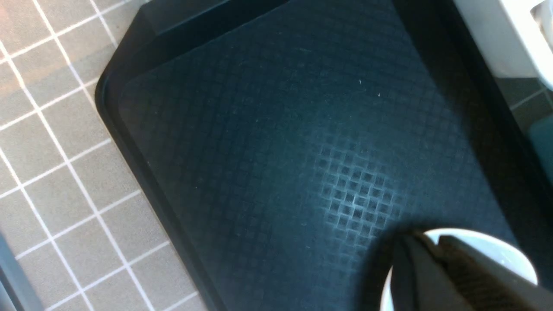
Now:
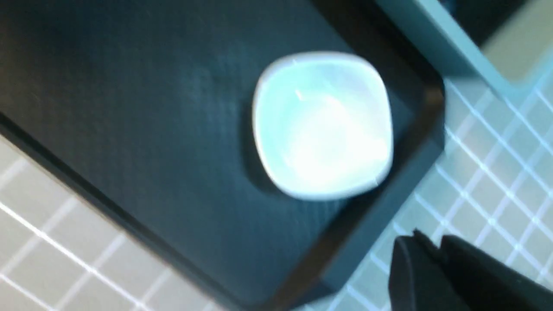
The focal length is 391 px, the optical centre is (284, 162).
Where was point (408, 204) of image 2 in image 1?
out of view
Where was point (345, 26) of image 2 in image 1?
[519, 203]
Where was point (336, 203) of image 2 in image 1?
out of view
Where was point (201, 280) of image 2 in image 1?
out of view
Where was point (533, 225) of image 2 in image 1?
out of view
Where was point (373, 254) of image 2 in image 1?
out of view
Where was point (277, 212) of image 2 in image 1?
out of view
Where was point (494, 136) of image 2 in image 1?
out of view
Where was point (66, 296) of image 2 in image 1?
out of view
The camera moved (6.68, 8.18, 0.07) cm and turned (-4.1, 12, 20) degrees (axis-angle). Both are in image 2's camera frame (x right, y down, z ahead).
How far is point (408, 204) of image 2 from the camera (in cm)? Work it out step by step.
In image 1: out of view, so can't triangulate
Depth by eye ~ 39.5 cm
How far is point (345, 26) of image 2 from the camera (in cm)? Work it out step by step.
In image 1: (519, 203)
Lens distortion: small
Without the rotation = (519, 203) rotated by (4.1, -12, -20) degrees = (416, 111)
Shift in y = 111 - 26 = 85 px
Pixels from centre = 111 - 162 = -51 px
Depth = (focal length * move down - pixels from centre * move ahead) / shift = (391 * 8.18 - (-51) * 0.07) / 85 = (3198.38 - (-3.57)) / 85 = 3201.95 / 85 = 37.7 cm
